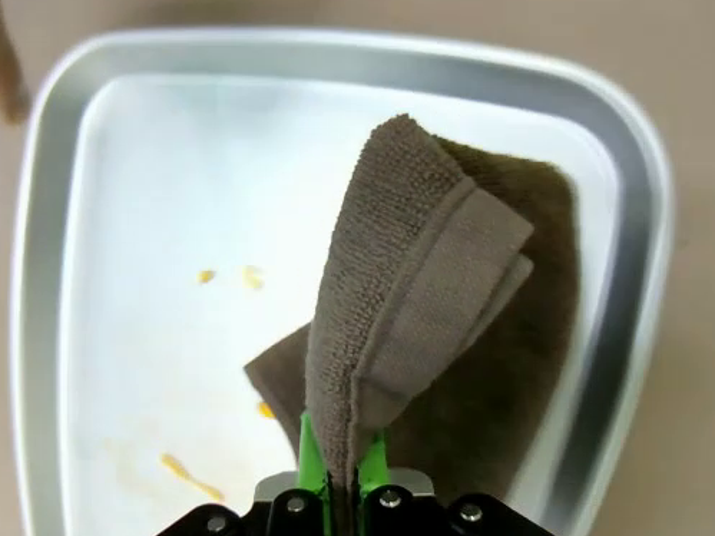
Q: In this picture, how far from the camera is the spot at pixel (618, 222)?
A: 0.20 m.
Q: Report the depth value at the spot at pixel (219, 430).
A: 0.25 m.
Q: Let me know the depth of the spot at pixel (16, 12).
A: 0.26 m.
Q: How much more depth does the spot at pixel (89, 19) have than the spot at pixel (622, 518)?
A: 0.04 m.
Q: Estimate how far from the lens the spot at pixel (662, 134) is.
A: 0.19 m.
